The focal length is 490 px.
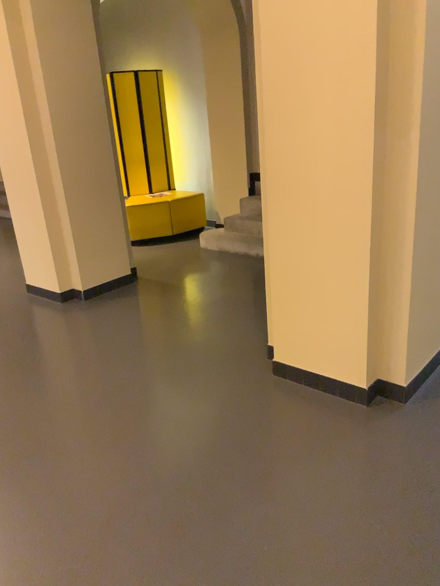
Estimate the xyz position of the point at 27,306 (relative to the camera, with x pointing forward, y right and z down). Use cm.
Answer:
(409, -160, 17)

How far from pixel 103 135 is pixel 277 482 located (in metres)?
3.10

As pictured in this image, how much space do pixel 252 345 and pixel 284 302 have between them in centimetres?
66

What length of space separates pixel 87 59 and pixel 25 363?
2.35m

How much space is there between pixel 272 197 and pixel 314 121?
0.40 metres

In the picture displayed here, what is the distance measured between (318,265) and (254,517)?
114 centimetres

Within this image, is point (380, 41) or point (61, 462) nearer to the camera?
point (380, 41)

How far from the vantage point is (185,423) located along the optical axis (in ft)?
7.75

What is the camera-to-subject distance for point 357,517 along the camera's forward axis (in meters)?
1.74

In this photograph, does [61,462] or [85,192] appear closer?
[61,462]

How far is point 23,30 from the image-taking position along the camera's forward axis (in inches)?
135

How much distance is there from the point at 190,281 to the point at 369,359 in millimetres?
2306

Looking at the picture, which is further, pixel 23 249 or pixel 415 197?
pixel 23 249

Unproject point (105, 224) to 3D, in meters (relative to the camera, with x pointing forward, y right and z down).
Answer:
(4.16, -0.97, -0.53)

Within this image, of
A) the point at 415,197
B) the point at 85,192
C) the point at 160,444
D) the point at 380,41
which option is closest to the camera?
the point at 380,41

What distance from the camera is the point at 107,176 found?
4074 millimetres

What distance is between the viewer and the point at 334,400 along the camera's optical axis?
8.03ft

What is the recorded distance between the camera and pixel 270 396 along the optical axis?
2535mm

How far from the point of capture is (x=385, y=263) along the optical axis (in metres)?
2.20

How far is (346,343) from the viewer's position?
2348mm

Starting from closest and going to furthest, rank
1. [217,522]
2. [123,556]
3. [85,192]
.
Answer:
[123,556]
[217,522]
[85,192]

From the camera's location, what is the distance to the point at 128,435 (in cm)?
231

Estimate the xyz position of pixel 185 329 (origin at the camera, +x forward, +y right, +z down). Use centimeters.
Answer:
(340, -23, 30)
